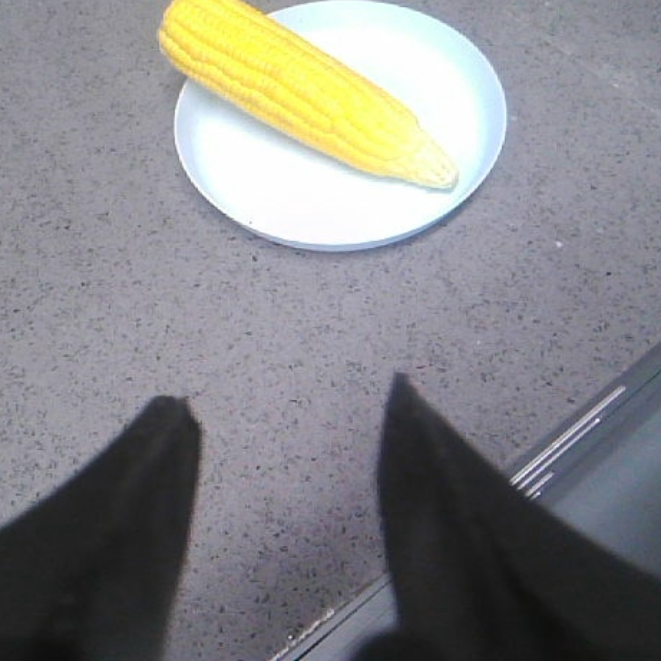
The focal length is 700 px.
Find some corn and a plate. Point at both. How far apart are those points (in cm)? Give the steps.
Corn: at (217, 37), depth ≈ 37.2 cm
Plate: at (290, 194), depth ≈ 38.2 cm
Difference across the image ≈ 9.0 cm
Depth difference = 38.2 - 37.2 = 1.0 cm
Distance = √(difference across the image² + depth difference²) = √(9.0² + 1.0²) = 9.1 cm
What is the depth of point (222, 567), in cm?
29.1
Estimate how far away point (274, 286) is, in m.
0.36
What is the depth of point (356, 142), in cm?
36.5
